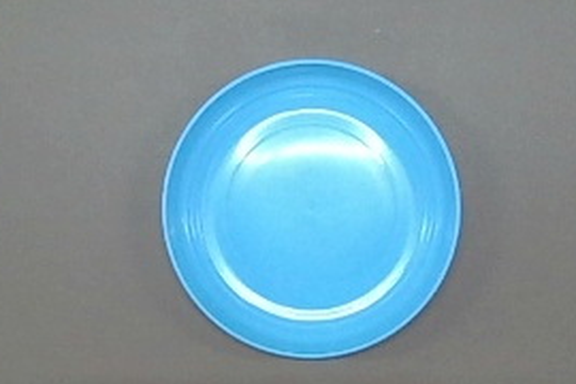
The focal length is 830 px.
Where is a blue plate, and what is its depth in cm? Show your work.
Location: (310, 197)
Edges: (206, 313), (415, 105)
Size in the image = √((415 - 206)² + (313 - 105)²) = 295 px
Actual size ≈ 19.5 cm
Depth = focal length × actual size / size in the image = 830 × 19.5 / 295 = 54.9 cm
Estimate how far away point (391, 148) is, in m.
0.556
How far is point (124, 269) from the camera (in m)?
0.580
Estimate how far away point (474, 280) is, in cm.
57.3
